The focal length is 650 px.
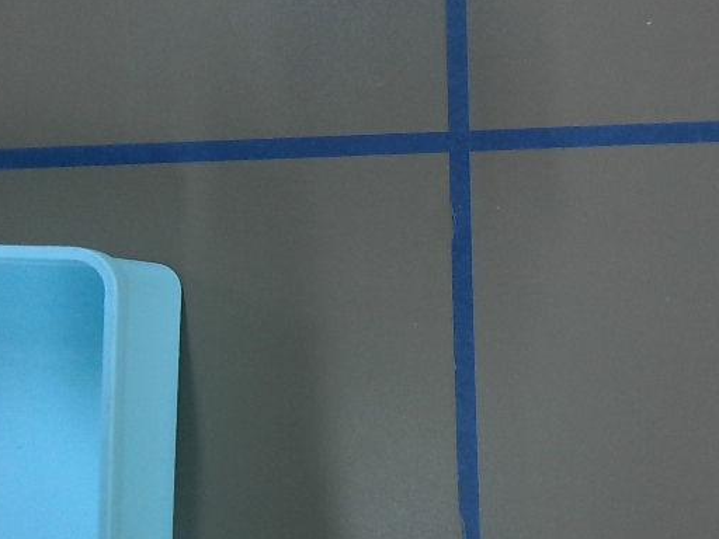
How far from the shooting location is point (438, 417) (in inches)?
12.81

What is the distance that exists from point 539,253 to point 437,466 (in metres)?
0.118

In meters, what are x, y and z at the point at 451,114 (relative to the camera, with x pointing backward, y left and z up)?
(-0.320, -0.046, 0.077)

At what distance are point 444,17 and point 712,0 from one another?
0.132 metres

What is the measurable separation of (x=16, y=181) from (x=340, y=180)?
0.164 metres

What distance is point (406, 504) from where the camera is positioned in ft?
1.074

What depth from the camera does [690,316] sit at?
1.052ft

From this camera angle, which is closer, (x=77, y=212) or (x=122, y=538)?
(x=122, y=538)

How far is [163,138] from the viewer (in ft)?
1.065

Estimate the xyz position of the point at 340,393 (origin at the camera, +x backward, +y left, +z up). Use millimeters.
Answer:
(-326, 10, -62)

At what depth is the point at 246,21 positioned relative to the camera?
0.322m

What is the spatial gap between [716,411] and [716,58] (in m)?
0.175

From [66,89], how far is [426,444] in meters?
0.254

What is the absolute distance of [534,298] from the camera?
0.322m

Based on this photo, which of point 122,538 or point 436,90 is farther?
point 436,90

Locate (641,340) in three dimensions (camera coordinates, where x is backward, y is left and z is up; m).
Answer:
(-0.322, -0.140, -0.035)

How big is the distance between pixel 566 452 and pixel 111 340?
0.736 feet

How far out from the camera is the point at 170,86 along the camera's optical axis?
1.062ft

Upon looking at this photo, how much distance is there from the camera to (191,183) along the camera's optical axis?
12.79 inches

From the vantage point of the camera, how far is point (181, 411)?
329 millimetres
